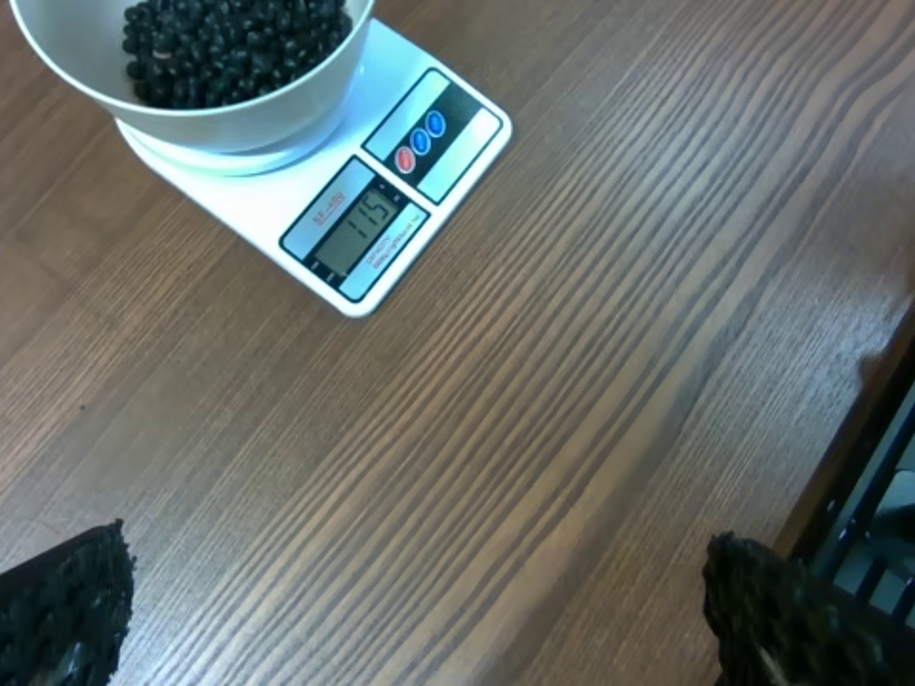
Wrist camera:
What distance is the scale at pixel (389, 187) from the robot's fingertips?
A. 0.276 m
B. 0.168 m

A

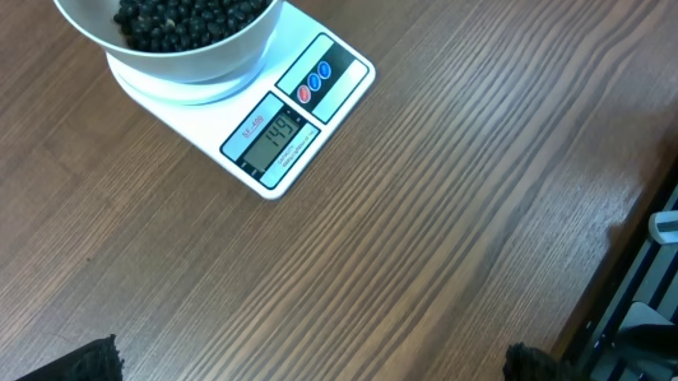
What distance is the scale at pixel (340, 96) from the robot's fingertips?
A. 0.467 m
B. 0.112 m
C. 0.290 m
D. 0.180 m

C

